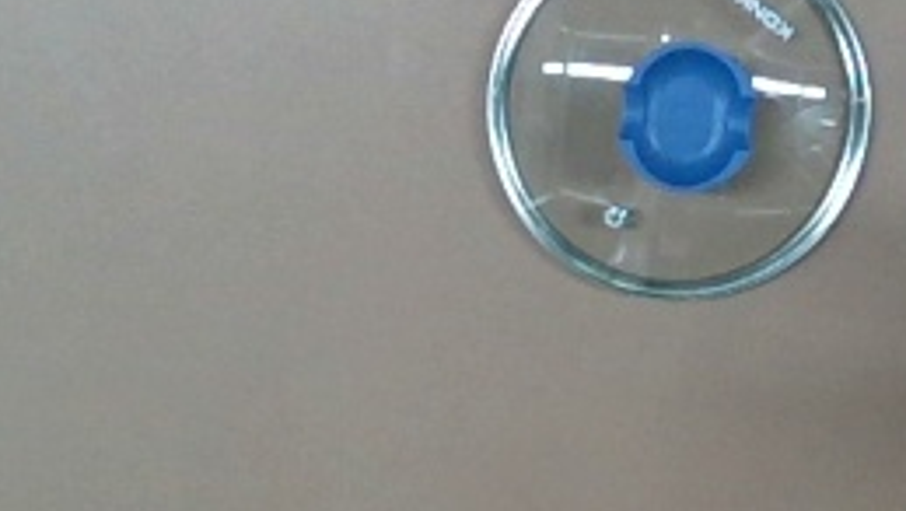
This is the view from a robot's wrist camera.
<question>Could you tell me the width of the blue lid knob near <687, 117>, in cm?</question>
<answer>approx. 5.3 cm</answer>
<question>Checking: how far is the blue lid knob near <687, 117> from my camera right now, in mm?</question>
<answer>approx. 568 mm</answer>
